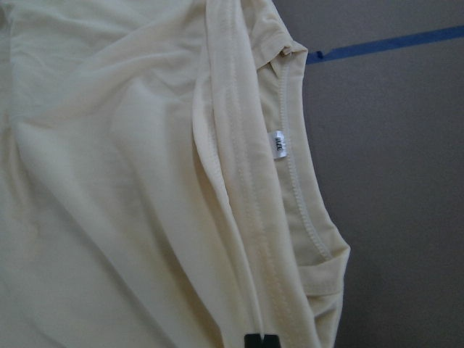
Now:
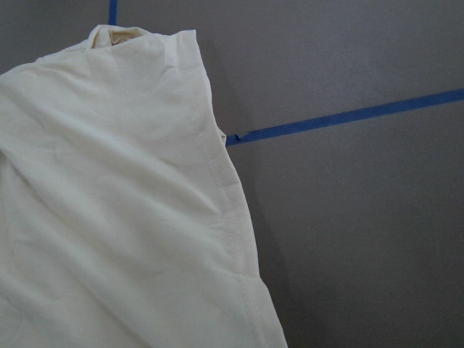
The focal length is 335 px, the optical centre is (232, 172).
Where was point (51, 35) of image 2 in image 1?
out of view
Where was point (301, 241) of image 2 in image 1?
[405, 167]
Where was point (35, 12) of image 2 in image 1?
out of view
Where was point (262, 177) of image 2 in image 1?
[351, 98]
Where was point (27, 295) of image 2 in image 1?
[73, 219]
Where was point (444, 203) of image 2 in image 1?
out of view
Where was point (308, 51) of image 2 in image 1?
out of view
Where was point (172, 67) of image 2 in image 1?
out of view
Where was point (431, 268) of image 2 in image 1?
out of view
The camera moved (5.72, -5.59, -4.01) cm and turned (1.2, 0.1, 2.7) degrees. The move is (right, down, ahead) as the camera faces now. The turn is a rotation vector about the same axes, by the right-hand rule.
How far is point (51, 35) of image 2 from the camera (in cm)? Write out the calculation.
Match in image 1: out of view, so can't triangulate
Depth by eye ≈ 41.2 cm
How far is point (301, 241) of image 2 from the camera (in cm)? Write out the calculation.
Match in image 1: (405, 167)
Lens distortion: small
Without the rotation = (405, 167) rotated by (-1.2, -0.1, -2.7) degrees = (404, 166)
Disparity in x = 404 - 301 = 103 px
Pixels from centre = 404 - 232 = 172 px
Depth = (focal length * move right - pixels from centre * move ahead) / disparity = (335 * 5.72 - 172 * (-4.01)) / 103 = (1916.2 - (-689.72)) / 103 = 2605.92 / 103 = 25.3 cm
